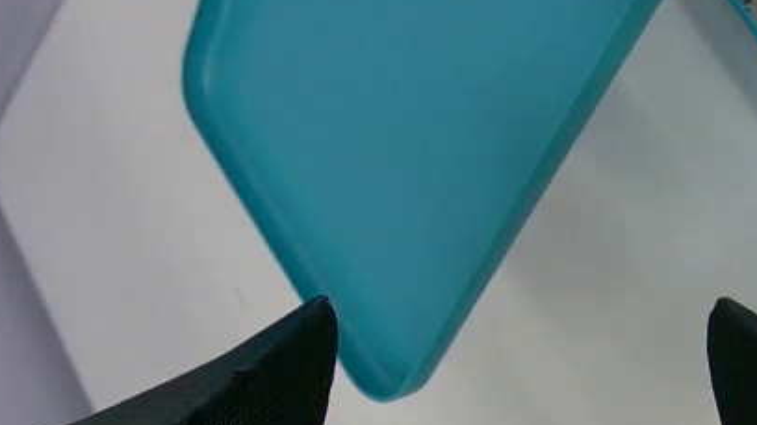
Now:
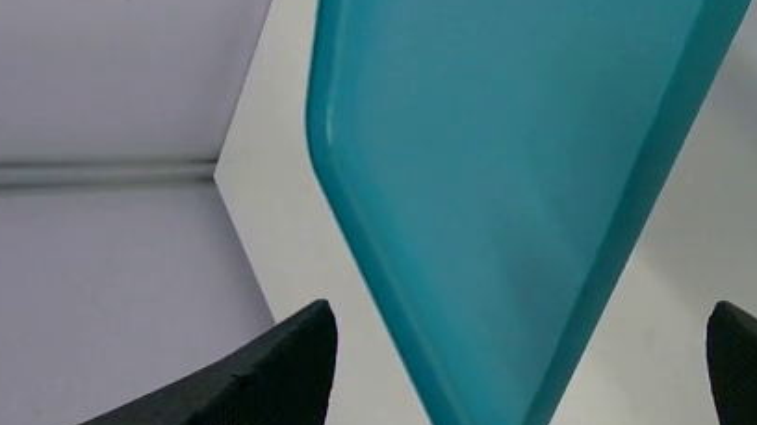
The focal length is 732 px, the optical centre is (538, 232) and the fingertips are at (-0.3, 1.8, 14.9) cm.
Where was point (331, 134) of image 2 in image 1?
[208, 84]
